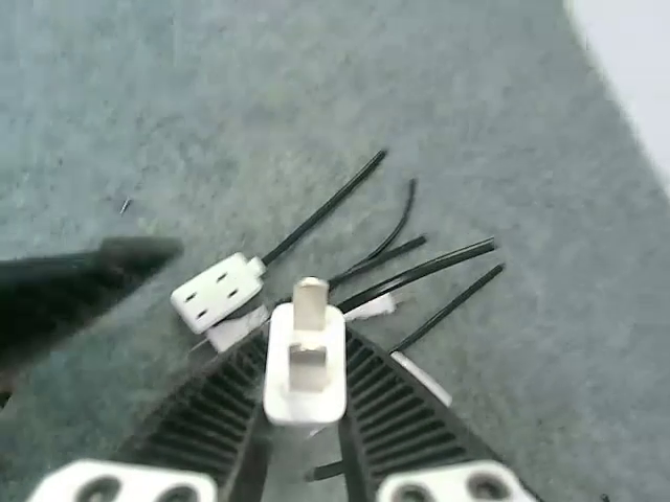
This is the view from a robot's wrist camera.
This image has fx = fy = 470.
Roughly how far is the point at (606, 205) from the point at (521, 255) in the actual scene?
approx 9cm
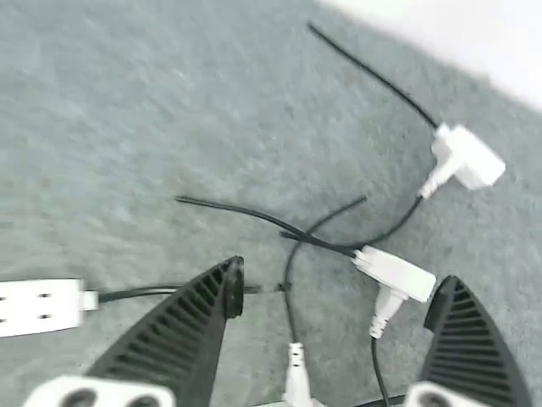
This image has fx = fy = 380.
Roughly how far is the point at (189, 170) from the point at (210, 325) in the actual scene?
approx 18cm
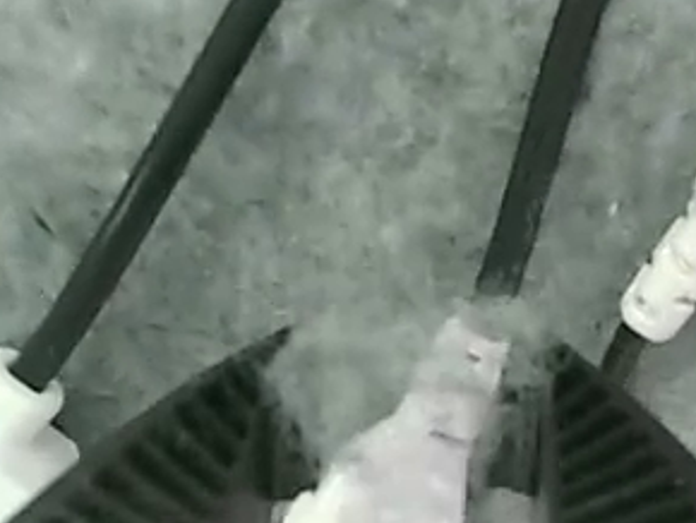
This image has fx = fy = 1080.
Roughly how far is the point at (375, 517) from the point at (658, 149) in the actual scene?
approx 6cm
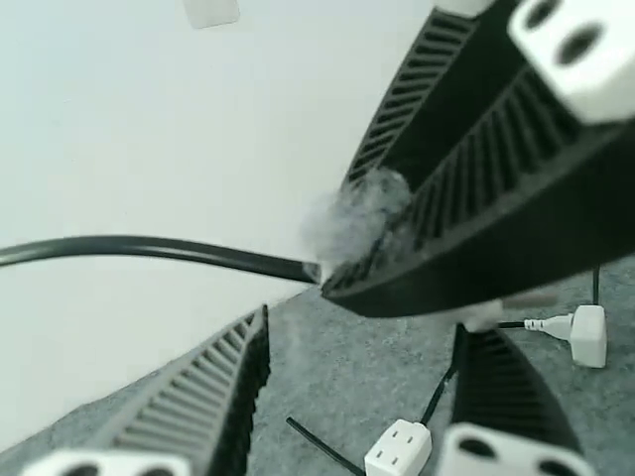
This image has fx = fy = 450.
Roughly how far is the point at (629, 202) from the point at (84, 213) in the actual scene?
approx 49cm
